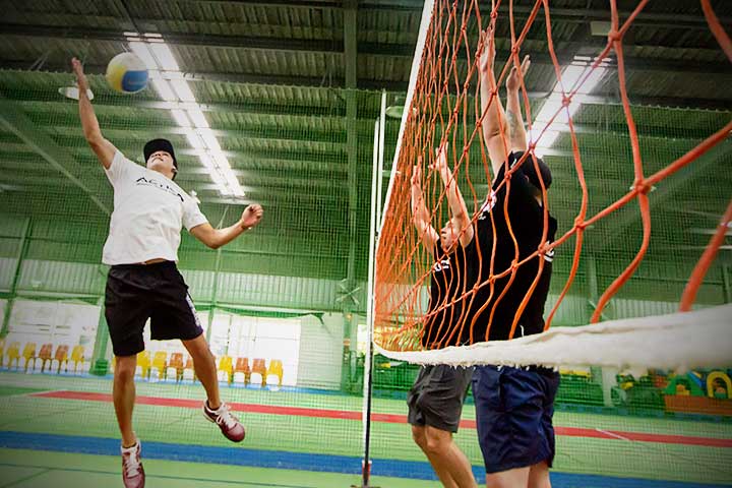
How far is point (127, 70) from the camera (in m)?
3.12
